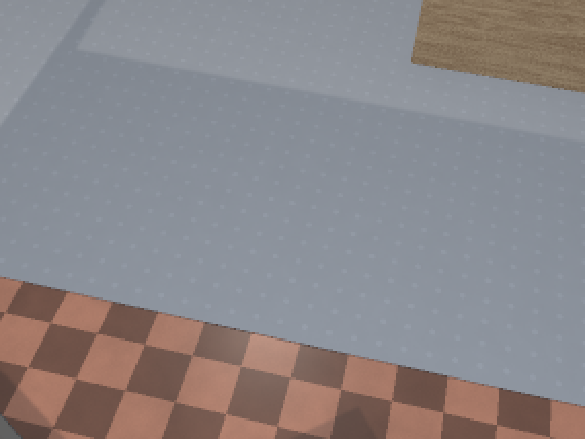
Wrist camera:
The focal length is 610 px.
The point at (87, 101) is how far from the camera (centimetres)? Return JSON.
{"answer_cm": 184.9}

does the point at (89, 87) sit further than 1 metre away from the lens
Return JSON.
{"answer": true}

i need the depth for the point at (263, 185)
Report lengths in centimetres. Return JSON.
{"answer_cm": 165.8}

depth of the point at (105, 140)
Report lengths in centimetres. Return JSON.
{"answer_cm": 175.4}

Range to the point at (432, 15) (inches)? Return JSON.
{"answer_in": 71.8}

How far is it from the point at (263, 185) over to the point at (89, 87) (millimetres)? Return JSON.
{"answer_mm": 647}

